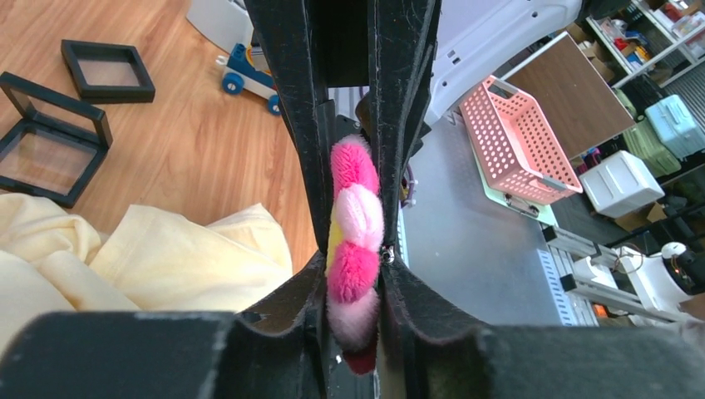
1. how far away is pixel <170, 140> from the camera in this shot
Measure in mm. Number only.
399
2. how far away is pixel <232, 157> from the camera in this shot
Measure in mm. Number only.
433
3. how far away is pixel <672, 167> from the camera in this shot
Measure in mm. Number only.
3403
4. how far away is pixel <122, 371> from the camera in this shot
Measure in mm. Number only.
31
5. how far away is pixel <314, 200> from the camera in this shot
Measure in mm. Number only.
112
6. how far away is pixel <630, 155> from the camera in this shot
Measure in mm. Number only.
3135
